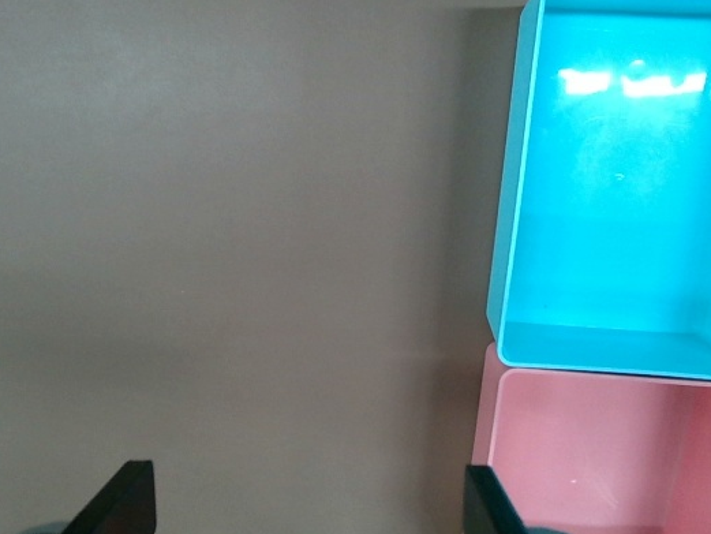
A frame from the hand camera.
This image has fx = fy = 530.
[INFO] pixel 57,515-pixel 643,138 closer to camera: Pixel 643,138
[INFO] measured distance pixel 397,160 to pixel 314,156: 8.1cm
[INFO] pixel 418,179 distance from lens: 51.9cm
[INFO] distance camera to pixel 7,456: 59.9cm
